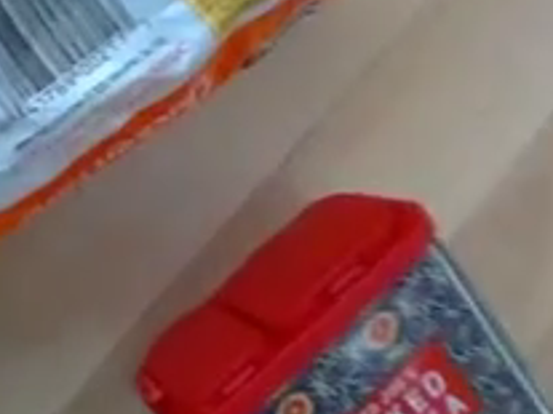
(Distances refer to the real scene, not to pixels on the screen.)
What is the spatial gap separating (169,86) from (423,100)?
80mm

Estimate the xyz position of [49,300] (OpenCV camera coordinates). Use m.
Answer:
(-0.050, 0.020, 0.185)

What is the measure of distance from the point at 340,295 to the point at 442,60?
0.083 metres

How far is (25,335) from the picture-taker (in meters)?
0.184

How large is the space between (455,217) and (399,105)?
3.3cm

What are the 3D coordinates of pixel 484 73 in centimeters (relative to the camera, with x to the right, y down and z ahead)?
(5.2, -3.3, 22.5)

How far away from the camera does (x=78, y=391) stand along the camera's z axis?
7.44 inches

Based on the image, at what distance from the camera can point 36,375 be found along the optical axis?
0.185 m

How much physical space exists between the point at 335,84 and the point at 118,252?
64 millimetres

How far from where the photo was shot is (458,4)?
8.68 inches

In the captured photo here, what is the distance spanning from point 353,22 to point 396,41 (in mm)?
12

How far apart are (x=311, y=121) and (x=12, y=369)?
0.089 meters

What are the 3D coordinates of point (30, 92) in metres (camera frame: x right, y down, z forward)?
(-0.041, -0.019, 0.147)

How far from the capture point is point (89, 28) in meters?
0.152

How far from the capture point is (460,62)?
222 mm

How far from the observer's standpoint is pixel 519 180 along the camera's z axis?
23.1 cm

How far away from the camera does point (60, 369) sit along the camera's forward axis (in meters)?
0.187

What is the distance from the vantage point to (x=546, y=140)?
23.4 cm
